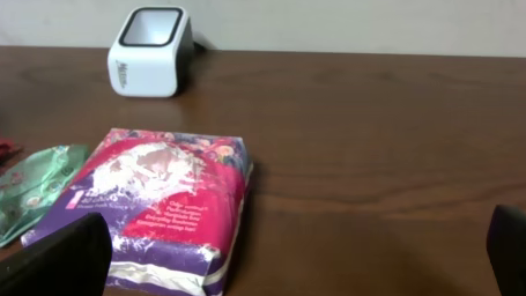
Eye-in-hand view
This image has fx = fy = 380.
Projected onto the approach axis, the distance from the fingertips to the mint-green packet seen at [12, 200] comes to 0.161 m.
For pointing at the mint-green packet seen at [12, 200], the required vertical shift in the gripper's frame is down.
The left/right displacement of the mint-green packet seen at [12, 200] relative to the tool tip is 0.221 m left.
